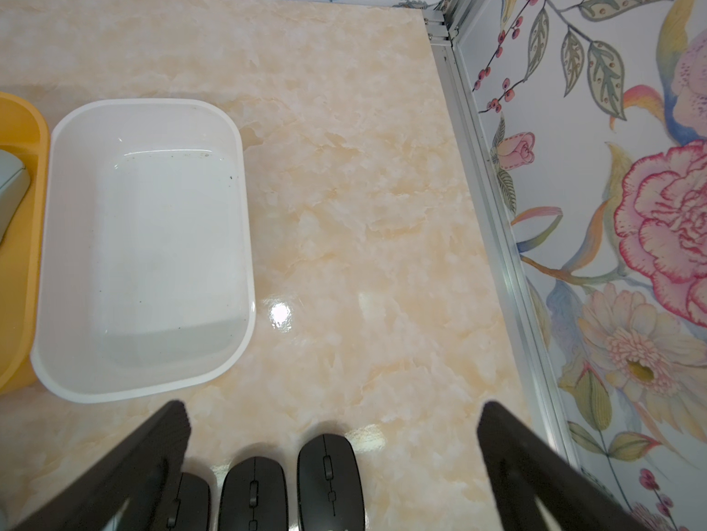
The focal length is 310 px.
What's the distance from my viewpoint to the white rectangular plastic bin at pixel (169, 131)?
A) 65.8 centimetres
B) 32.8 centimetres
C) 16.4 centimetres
B
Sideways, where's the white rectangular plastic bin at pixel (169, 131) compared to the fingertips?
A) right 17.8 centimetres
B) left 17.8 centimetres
B
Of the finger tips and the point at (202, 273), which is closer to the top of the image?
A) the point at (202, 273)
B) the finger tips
A
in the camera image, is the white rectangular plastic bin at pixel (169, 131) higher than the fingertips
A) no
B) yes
B
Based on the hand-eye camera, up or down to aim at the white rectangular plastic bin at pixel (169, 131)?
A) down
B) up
B
